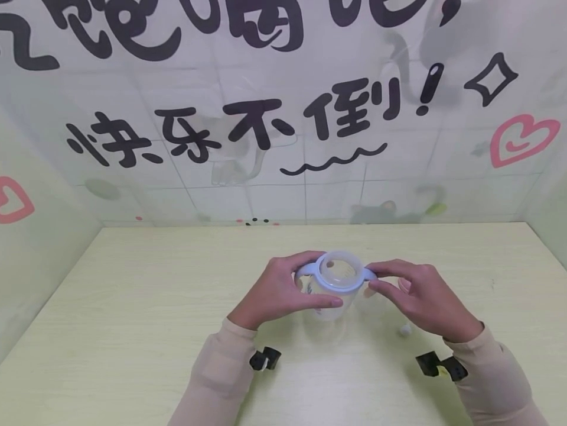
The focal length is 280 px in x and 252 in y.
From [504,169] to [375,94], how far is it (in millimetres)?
320

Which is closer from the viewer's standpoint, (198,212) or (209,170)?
(209,170)

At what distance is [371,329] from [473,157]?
39.2 centimetres

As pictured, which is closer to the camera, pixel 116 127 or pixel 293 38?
pixel 293 38

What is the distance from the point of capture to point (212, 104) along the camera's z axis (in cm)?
44.7

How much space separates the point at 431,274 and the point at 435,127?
29.7 cm

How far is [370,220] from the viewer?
65.0cm

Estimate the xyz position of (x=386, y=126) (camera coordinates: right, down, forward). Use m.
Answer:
(0.178, -0.165, 0.474)

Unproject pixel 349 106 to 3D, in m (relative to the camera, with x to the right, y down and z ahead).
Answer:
(0.104, -0.186, 0.438)

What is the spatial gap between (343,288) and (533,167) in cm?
48.8

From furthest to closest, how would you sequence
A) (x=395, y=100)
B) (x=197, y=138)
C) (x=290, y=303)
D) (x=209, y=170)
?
(x=209, y=170), (x=197, y=138), (x=395, y=100), (x=290, y=303)

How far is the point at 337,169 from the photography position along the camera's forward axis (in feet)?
1.779

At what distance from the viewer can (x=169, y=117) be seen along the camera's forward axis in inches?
18.29

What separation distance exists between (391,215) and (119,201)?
1.966ft

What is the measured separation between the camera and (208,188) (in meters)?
0.589

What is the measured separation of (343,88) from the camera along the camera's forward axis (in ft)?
1.355

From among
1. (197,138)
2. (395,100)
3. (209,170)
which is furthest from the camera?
(209,170)

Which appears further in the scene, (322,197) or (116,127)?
(322,197)

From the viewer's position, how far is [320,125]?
0.464 meters

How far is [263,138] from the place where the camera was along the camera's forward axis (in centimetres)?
48.9

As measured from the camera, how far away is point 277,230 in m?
0.660

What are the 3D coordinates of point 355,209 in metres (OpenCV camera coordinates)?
(0.162, -0.009, 0.625)

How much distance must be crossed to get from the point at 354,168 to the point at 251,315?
0.346m
